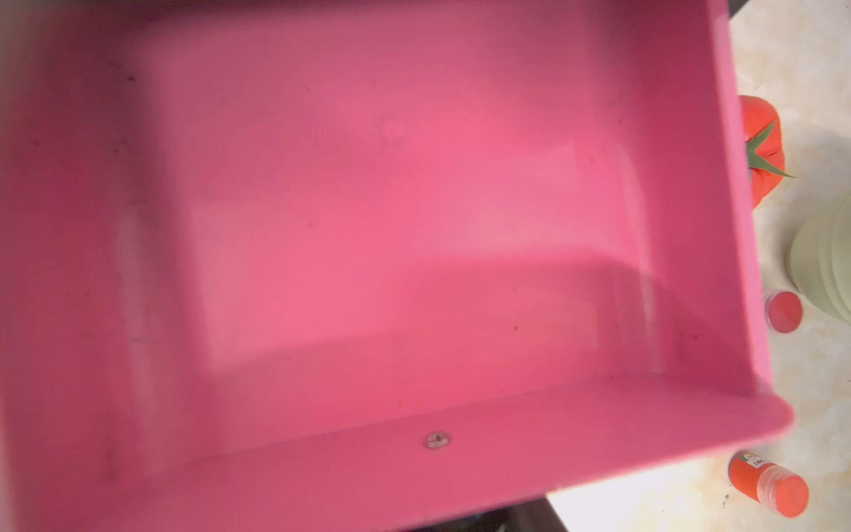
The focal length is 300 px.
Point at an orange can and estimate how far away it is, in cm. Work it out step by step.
Pixel: (760, 479)
Opposite edges: (759, 501), (778, 465)
Size in the image = √((778 - 759)² + (501 - 465)²) = 41 px
Physical size ≈ 3.0 cm
Depth = focal length · physical size / size in the image = 300 · 3.0 / 41 = 22.0 cm
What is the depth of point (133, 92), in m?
0.075
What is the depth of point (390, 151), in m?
0.082
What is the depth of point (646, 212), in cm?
8.3
